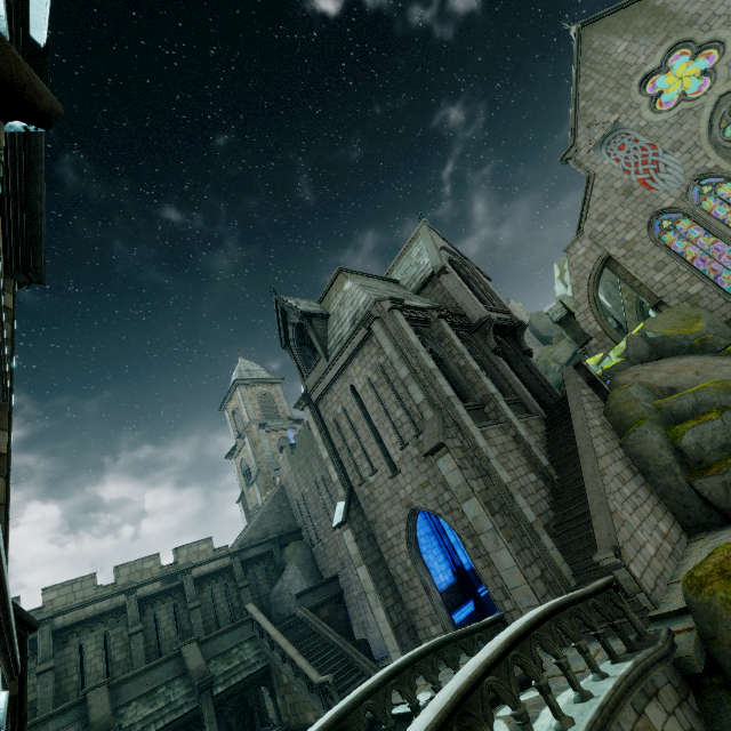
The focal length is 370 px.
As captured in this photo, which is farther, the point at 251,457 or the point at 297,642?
the point at 251,457

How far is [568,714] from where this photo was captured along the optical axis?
5246mm

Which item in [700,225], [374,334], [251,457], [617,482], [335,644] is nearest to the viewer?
[617,482]

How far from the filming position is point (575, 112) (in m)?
24.1

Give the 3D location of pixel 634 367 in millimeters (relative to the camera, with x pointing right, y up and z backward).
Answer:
(12890, -82, -17516)

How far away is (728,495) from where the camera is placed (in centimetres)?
1097

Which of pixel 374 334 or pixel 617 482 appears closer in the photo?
pixel 617 482

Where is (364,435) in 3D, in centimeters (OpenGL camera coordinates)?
(-3, -321, -1670)

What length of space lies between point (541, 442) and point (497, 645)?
12.2 meters

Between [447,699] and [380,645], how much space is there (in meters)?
19.0

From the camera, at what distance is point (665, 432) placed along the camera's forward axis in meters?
13.1

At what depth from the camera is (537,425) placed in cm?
1664

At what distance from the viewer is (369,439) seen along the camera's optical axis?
16469 millimetres

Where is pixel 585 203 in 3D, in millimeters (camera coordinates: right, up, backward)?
(14484, 10647, -24078)

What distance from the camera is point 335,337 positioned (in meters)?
18.9

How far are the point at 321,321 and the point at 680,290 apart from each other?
20083 mm

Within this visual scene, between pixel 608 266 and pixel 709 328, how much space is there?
737 centimetres

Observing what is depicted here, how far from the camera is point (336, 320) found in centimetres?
1964

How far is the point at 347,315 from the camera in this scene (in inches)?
721

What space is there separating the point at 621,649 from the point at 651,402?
965 centimetres

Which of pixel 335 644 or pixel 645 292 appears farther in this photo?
pixel 645 292

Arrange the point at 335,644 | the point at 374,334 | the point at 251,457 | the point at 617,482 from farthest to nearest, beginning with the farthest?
the point at 251,457 > the point at 335,644 > the point at 374,334 > the point at 617,482

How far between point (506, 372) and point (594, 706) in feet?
48.6
